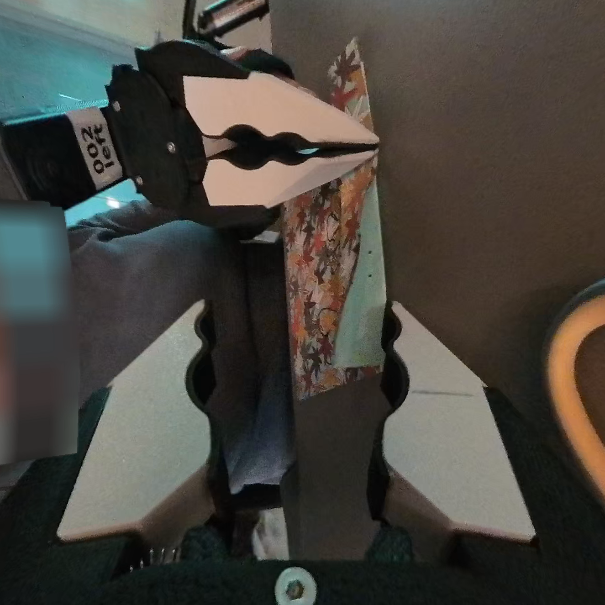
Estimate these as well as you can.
The vector from the paper seen at (317,277) to the surface at (570,413) has a length of 6.1 inches.
The distance between the lens and the paper seen at (317,277) is 8.7 inches.
The z-distance from the camera to the surface at (305,376) is 8.9 inches.
Checking the surface at (352,413) against the surface at (572,186), the farther from the camera turns out to be the surface at (352,413).
Of the surface at (292,124) and the surface at (120,565), the one with the larger depth is the surface at (292,124).
The direct distance between the surface at (292,124) and the surface at (325,487) works out to 7.2 inches.
Between the surface at (325,487) and the surface at (570,413), the one closer to the camera is the surface at (570,413).
